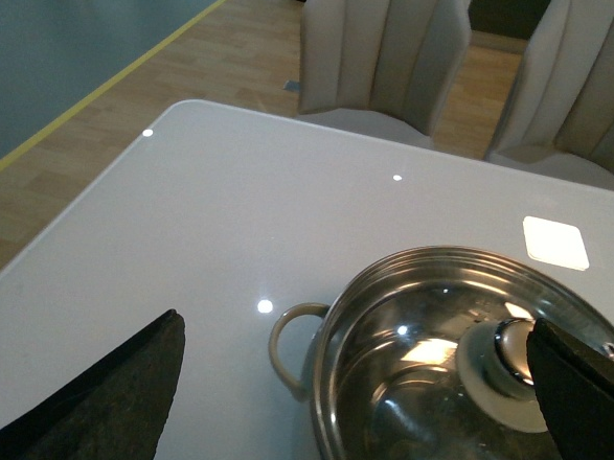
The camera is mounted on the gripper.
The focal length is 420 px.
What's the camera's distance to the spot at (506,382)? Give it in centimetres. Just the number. 22.5
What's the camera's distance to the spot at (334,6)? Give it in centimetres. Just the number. 122.2
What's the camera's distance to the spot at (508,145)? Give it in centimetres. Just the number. 129.3
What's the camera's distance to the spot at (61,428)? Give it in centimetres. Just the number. 6.3
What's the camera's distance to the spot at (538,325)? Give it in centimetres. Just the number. 9.7
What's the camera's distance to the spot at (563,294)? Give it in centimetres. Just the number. 32.3
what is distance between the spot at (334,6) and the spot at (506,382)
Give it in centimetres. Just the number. 123.7
